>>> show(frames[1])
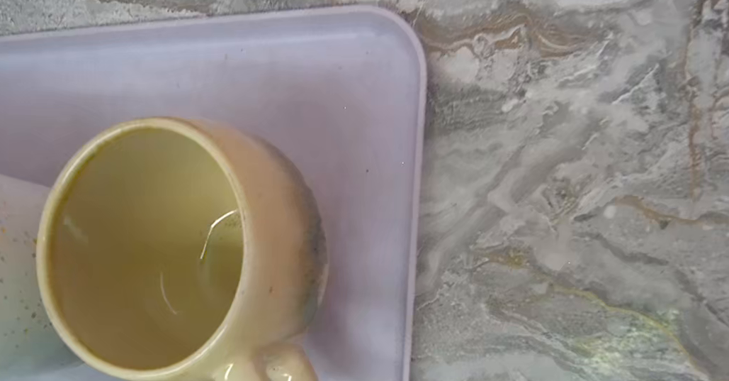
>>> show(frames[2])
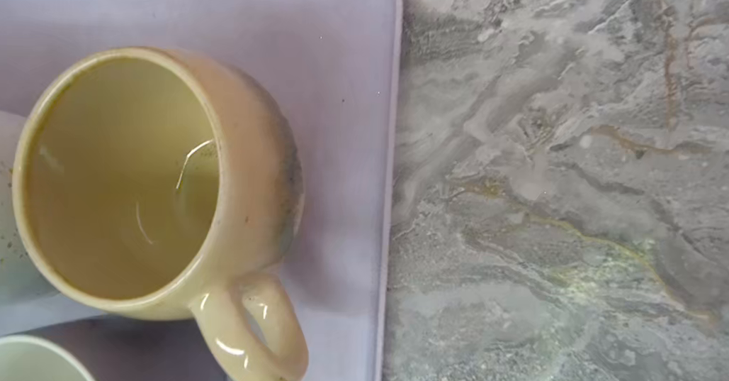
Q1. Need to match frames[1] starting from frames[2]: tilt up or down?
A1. up

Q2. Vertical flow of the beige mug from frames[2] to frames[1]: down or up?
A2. down

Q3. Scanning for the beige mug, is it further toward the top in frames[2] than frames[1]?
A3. yes

